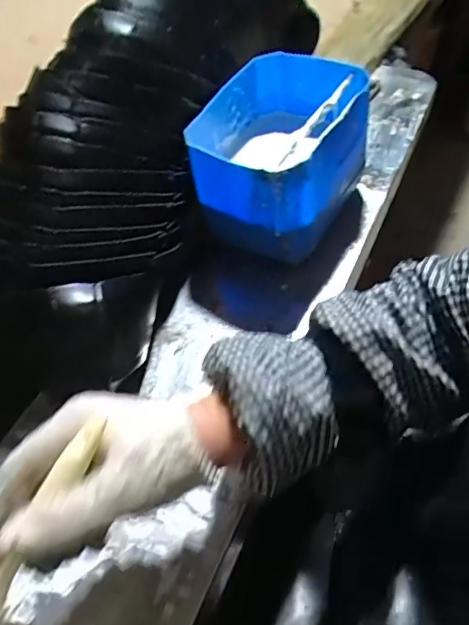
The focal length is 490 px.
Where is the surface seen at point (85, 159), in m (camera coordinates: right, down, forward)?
(-0.129, -0.133, 0.427)

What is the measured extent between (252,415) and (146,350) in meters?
0.212

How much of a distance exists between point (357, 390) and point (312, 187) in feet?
0.718

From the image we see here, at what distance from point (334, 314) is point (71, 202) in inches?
9.53

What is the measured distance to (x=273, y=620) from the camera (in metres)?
0.488

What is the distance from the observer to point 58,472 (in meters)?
0.248

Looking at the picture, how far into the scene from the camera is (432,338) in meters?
0.327

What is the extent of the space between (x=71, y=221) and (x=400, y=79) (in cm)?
56.3

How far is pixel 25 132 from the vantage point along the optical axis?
433 mm

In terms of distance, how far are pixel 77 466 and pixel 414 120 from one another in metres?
0.638

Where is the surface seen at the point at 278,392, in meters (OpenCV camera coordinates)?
(0.025, 0.046, 0.283)

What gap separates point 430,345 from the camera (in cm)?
32.6

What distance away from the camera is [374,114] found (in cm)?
69.0

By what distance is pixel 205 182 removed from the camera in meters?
0.475

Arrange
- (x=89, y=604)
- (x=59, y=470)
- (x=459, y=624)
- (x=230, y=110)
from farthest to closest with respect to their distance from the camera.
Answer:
(x=230, y=110) → (x=89, y=604) → (x=459, y=624) → (x=59, y=470)

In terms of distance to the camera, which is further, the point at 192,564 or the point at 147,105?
the point at 147,105

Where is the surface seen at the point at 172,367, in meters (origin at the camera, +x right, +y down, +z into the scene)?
(-0.058, 0.052, 0.461)

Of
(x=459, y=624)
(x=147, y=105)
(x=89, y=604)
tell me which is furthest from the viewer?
(x=147, y=105)

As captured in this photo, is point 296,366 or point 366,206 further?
point 366,206

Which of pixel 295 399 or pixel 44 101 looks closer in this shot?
pixel 295 399

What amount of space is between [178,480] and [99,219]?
25.3cm

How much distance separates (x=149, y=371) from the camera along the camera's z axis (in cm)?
46.0

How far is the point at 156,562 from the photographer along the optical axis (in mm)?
357
